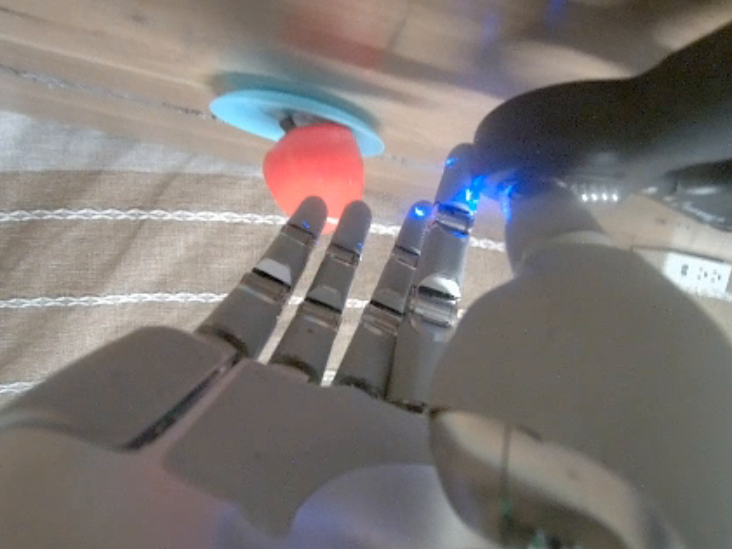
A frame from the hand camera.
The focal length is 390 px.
1. distance camera the spot at pixel [329, 98]
About 7.8 inches
2. distance camera the spot at pixel [379, 56]
About 5.6 inches
3. distance camera the spot at pixel [691, 32]
About 3.6 inches
4. distance camera the spot at pixel [338, 134]
About 8.6 inches
5. distance camera the spot at pixel [93, 6]
About 6.0 inches
6. distance camera the spot at pixel [442, 103]
About 6.8 inches
7. How far from the camera would you say the spot at pixel [181, 296] is?
About 21.7 inches
